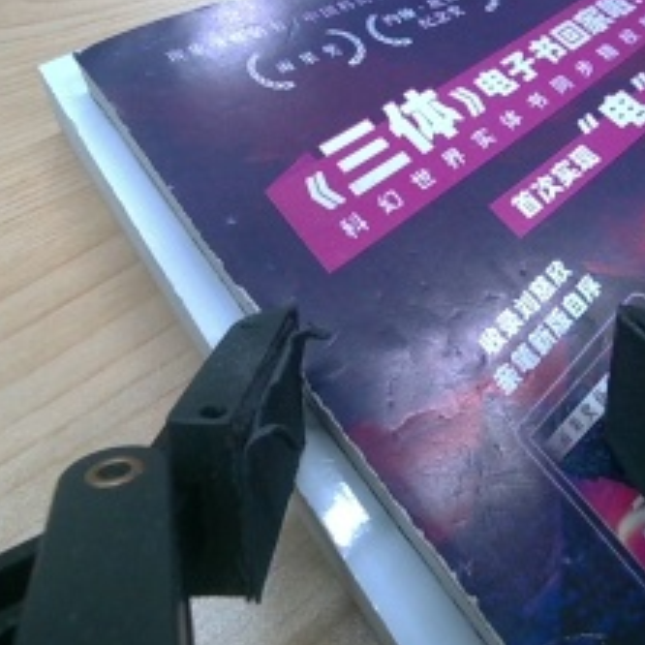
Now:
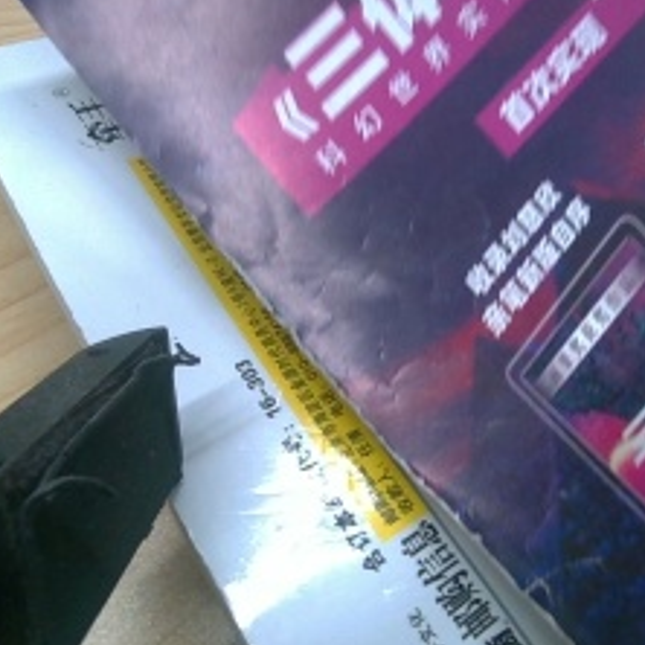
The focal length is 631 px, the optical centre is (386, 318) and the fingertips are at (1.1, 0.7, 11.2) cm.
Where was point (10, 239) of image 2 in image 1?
[101, 220]
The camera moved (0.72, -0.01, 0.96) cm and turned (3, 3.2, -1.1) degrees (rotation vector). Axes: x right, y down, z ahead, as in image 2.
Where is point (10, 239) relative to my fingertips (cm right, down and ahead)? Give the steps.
Same point in image 1: (101, 220)
Lens distortion: small
With the camera's turn undone = (101, 220) rotated by (-3, -3.2, 1.1) degrees = (61, 246)
Disparity in x = 61 - 10 = 51 px
Pixels from centre = 61 - 386 = -325 px
Depth = (focal length · move right - pixels from centre · move ahead) / disparity = (631 · 0.72 - (-325) · 0.96) / 51 = (454.32 - (-312)) / 51 = 766.32 / 51 = 15.0 cm
Right of the camera = (x - centre x) · depth / focal length = (10 - 386) · 15.0 / 631 = -8.9 cm
Down from the camera = (y - centre y) · depth / focal length = (239 - 318) · 15.0 / 631 = -1.9 cm
From the fingertips = (right, down, depth) - fingertips = (-8.9, -1.9, 15.0) - (1.1, 0.7, 11.2) = (-10.0, -2.6, 3.8) cm
Would the fingertips close on that exact spot? no
